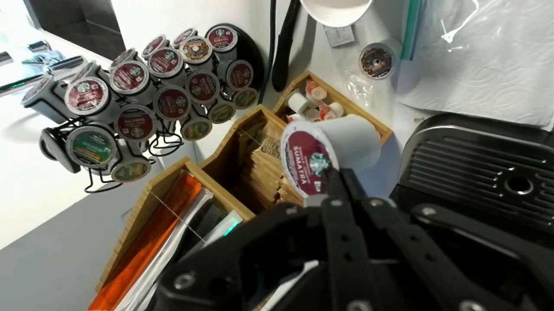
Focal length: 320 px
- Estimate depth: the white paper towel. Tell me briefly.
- Roughly 370 mm from the viewpoint.
